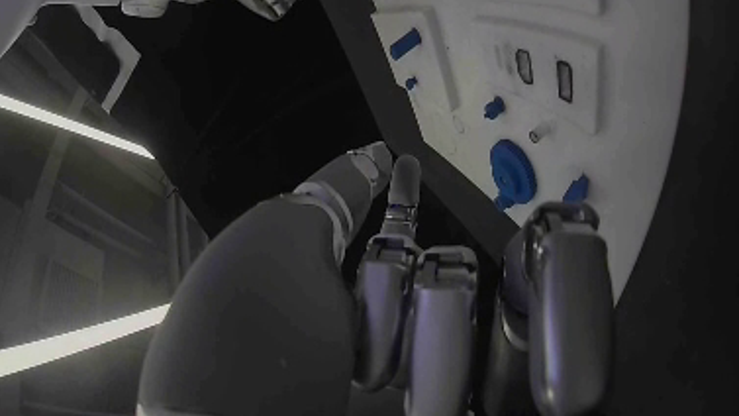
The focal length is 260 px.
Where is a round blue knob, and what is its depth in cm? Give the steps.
Location: (514, 173)
Endpoints: (506, 141), (520, 202)
Apparent size = √((520 − 506)² + (202 − 141)²) = 63 px
True size ≈ 5.6 cm
Distance from the camera = focal length × true size / apparent size = 260 × 5.6 / 63 = 23.1 cm
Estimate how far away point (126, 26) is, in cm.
97.0
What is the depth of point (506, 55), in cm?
16.9
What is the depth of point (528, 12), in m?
0.13
